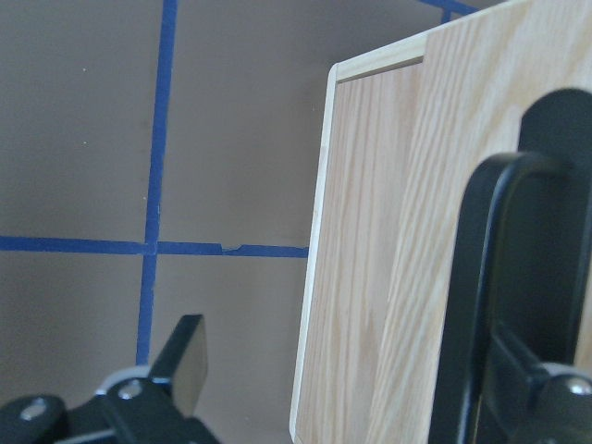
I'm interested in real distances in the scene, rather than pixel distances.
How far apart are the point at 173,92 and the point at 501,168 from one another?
0.246m

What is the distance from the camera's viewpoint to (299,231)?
36.5 cm

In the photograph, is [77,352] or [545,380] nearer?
[545,380]

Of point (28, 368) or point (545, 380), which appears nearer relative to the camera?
point (545, 380)

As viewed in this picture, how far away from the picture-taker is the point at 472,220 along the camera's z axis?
13.4 cm

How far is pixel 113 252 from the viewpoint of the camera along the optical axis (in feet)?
1.022

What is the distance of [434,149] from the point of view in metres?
0.219

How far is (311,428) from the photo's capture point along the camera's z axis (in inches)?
13.71

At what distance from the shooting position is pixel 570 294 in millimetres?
137

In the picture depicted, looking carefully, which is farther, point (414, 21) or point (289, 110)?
point (414, 21)

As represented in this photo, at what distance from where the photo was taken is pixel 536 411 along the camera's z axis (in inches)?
3.51

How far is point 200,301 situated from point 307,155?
0.145 metres

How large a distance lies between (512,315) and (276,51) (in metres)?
0.265

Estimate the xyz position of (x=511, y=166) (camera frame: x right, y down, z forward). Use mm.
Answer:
(62, -16, 129)

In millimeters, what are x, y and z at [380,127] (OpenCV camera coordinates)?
(50, -60, 280)

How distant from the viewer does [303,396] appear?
1.200ft

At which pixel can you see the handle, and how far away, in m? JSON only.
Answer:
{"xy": [481, 277], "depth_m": 0.129}

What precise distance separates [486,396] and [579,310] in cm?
4.2
